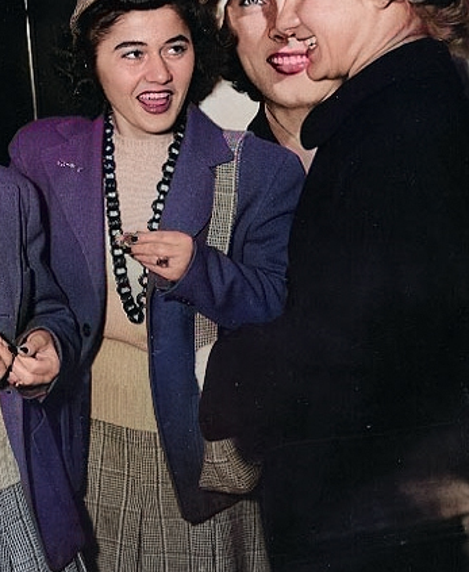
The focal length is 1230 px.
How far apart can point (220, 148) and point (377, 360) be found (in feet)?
1.59

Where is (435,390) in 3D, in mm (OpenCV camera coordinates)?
(366, 189, 2271)

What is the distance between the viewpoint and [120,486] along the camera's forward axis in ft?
7.75

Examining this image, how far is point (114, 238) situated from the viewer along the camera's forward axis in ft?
7.56

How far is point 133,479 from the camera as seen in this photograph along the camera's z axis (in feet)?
7.74

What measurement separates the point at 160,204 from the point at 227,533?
0.64 meters

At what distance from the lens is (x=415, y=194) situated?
220cm

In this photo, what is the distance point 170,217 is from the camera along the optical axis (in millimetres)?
2284

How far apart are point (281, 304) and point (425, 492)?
0.44m

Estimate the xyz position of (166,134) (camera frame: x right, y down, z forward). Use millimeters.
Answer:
(-126, -283, 2303)

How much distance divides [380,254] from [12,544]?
88 centimetres

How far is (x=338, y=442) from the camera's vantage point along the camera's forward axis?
7.55 feet

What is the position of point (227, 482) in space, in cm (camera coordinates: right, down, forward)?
(-1, 37, 235)

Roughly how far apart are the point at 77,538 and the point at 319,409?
535 mm

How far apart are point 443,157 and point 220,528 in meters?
0.81

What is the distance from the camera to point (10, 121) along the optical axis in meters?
2.33

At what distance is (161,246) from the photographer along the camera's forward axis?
2281mm

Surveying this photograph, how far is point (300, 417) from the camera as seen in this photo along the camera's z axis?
2.30m
